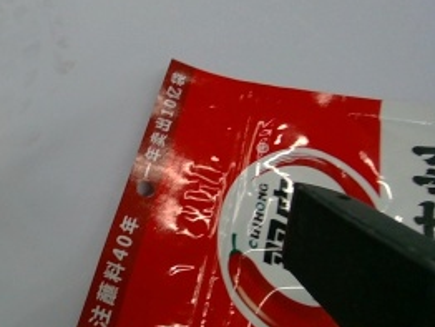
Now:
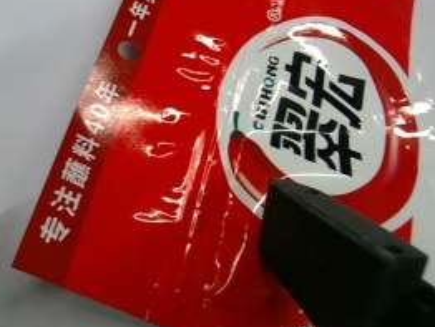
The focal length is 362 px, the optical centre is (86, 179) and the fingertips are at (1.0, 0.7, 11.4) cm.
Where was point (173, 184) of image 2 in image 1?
[185, 298]
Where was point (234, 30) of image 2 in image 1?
[231, 162]
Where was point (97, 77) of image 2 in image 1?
[121, 212]
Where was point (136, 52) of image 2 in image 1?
[152, 187]
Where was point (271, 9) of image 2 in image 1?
[260, 142]
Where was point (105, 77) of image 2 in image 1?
[128, 211]
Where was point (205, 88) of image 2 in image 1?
[207, 214]
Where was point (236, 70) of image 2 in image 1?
[232, 198]
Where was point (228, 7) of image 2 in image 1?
[226, 142]
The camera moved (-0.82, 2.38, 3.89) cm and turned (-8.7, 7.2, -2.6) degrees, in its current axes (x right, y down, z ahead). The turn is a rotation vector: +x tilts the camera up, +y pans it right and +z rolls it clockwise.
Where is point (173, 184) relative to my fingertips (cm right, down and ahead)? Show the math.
Match in image 1: (185, 298)
Lens distortion: small
Without the rotation = (185, 298) rotated by (8.7, -7.2, 2.6) degrees = (131, 240)
Parallax in y = 240 - 184 = 56 px
Pixels from centre = 240 - 179 = 61 px
Depth = (focal length * move down - pixels from centre * move ahead) / parallax = (362 * 2.38 - 61 * 3.89) / 56 = (861.56 - 237.29) / 56 = 624.27 / 56 = 11.1 cm
Right of the camera = (x - centre x) * depth / focal length = (173 - 86) * 11.1 / 362 = 2.7 cm
Down from the camera = (y - centre y) * depth / focal length = (184 - 179) * 11.1 / 362 = 0.2 cm
From the fingertips = (right, down, depth) - fingertips = (2.7, 0.2, 11.1) - (1.0, 0.7, 11.4) = (1.7, -0.5, -0.3) cm
Between the fingers? yes
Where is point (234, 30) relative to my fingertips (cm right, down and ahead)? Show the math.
Match in image 1: (231, 162)
Lens distortion: small
Without the rotation = (231, 162) rotated by (8.7, -7.2, 2.6) degrees = (184, 113)
Parallax in y = 113 - 30 = 83 px
Pixels from centre = 113 - 179 = -66 px
Depth = (focal length * move down - pixels from centre * move ahead) / parallax = (362 * 2.38 - (-66) * 3.89) / 83 = (861.56 - (-256.74)) / 83 = 1118.3 / 83 = 13.5 cm
Right of the camera = (x - centre x) * depth / focal length = (234 - 86) * 13.5 / 362 = 5.5 cm
Down from the camera = (y - centre y) * depth / focal length = (30 - 179) * 13.5 / 362 = -5.6 cm
From the fingertips = (right, down, depth) - fingertips = (5.5, -5.6, 13.5) - (1.0, 0.7, 11.4) = (4.5, -6.3, 2.1) cm
Between the fingers? no
